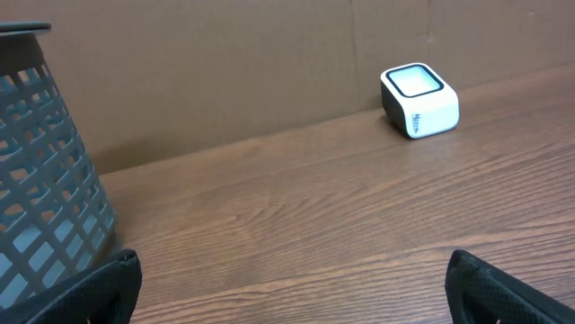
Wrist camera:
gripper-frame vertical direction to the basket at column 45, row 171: down
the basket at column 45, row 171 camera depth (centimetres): 27.9
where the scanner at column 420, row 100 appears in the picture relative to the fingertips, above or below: above
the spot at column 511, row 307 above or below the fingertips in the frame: below
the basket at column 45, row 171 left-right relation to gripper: left
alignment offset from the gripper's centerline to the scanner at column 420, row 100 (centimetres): right 20.2 and down 3.8
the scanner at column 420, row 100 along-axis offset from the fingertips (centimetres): 37.3
